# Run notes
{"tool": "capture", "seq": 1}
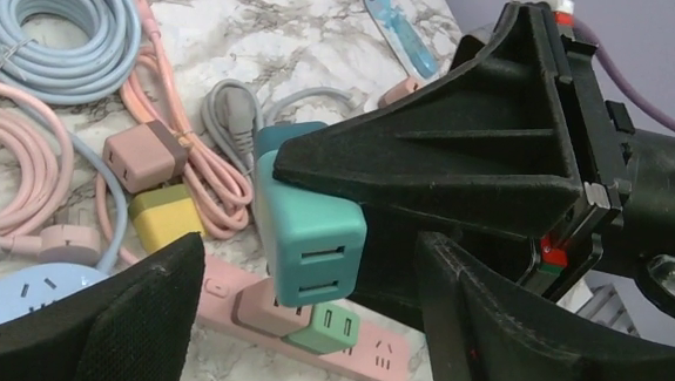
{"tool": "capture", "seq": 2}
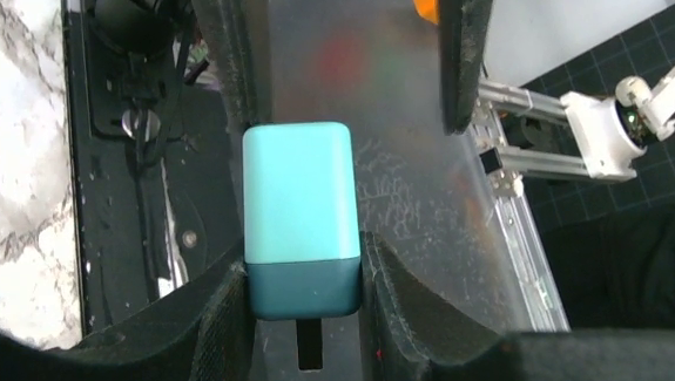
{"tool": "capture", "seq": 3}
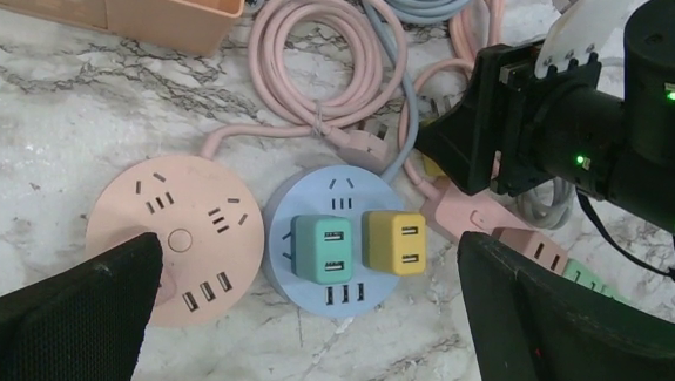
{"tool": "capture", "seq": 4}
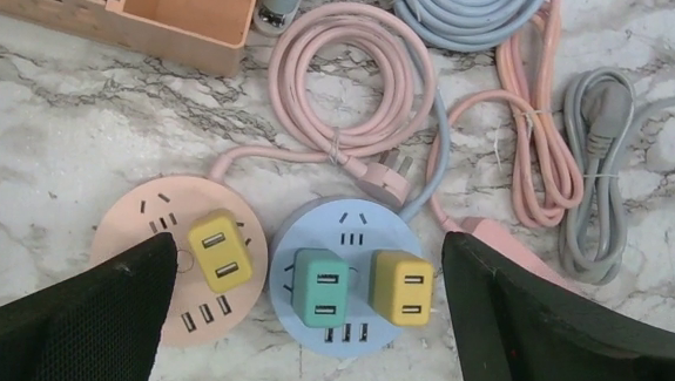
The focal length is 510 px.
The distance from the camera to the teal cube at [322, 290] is 292 mm.
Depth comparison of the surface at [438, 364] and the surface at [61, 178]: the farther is the surface at [438, 364].
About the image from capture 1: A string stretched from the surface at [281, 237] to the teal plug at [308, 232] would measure 7 mm.
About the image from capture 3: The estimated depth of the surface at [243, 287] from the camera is 331 mm.
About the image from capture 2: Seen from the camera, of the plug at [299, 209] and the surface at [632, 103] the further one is the surface at [632, 103].
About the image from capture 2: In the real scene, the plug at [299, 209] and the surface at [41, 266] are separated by 277 mm, point to point.
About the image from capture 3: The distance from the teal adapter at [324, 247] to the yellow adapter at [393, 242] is 47 mm.
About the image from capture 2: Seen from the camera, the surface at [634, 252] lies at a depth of 1050 mm.
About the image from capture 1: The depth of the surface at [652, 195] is 168 mm.
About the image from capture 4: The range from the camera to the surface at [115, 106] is 332 mm.
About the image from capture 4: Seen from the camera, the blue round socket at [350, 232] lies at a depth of 342 mm.
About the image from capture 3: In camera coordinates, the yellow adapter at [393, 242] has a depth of 324 mm.
